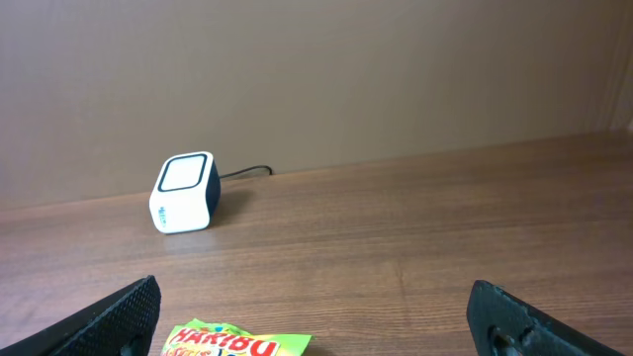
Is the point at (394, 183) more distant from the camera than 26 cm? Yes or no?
Yes.
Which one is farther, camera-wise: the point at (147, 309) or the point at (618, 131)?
The point at (618, 131).
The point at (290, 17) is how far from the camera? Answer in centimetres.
52.1 cm.
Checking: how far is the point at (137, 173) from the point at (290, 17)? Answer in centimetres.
43.3 cm.
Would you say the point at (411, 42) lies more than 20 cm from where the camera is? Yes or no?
Yes.
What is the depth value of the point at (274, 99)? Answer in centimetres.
58.3 cm.
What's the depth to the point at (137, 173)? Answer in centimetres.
65.7 cm.
